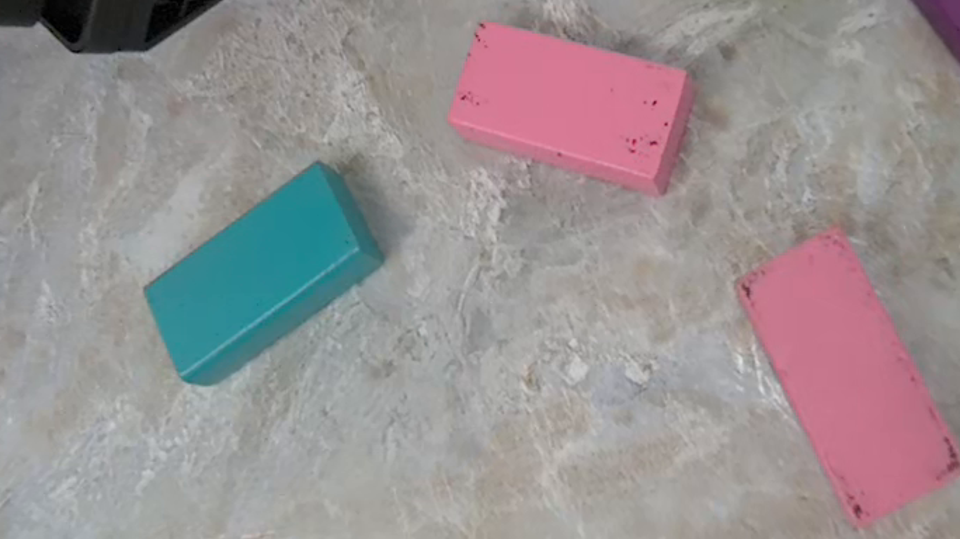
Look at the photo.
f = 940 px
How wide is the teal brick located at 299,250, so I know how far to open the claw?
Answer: 32 mm
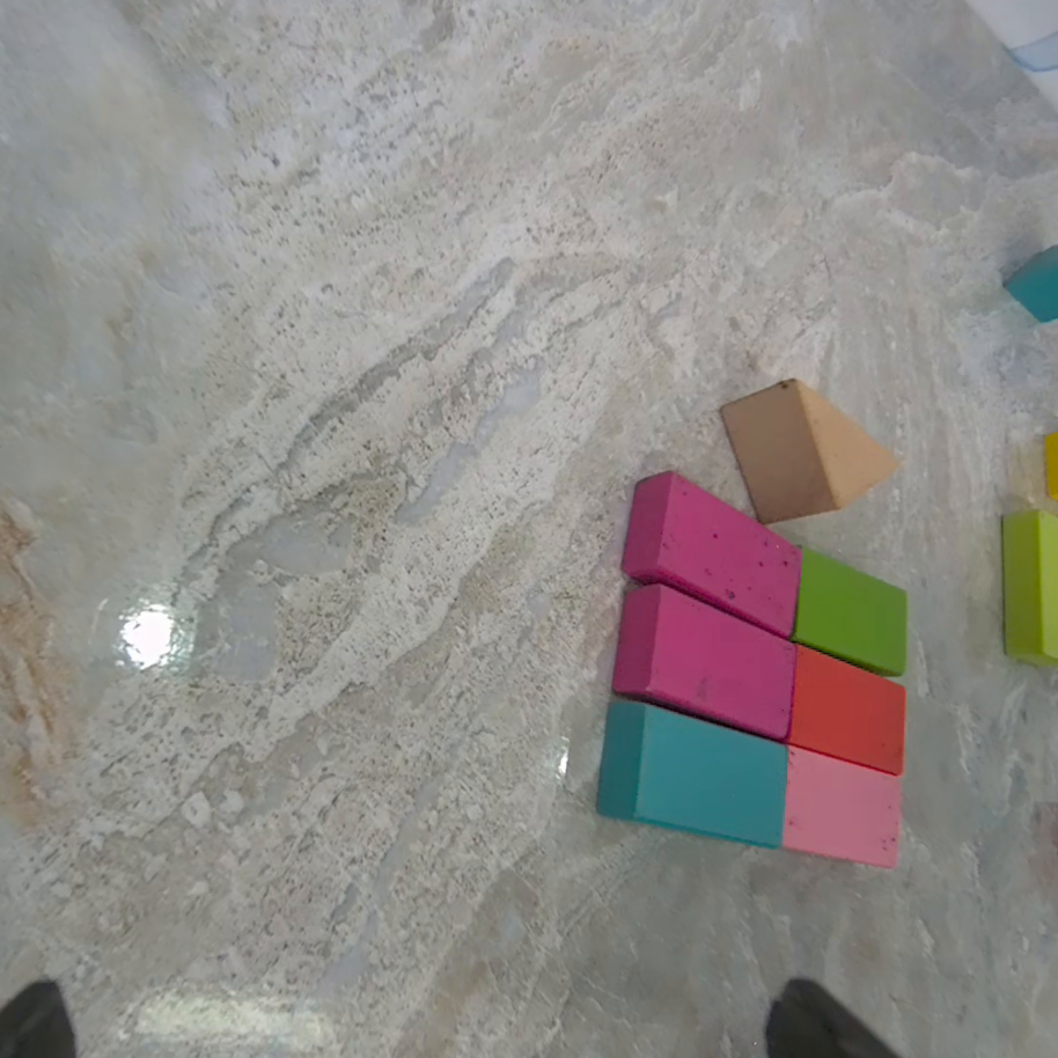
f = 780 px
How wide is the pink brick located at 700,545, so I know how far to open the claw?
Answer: 30 mm
